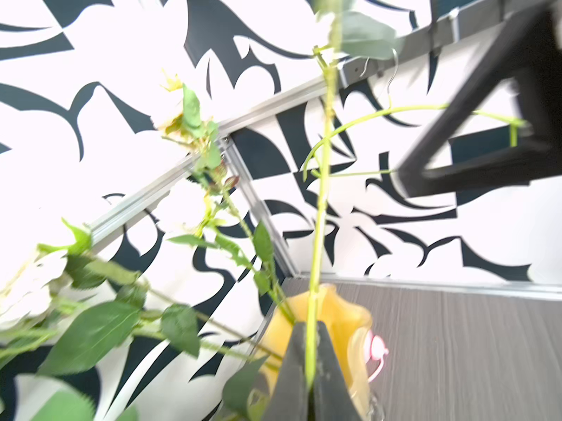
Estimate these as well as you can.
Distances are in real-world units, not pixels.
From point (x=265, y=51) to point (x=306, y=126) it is 0.15 meters.
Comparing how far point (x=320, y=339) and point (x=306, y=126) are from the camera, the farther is point (x=306, y=126).
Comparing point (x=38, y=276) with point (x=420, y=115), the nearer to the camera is point (x=38, y=276).
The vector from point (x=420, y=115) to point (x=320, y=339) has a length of 0.42 meters.
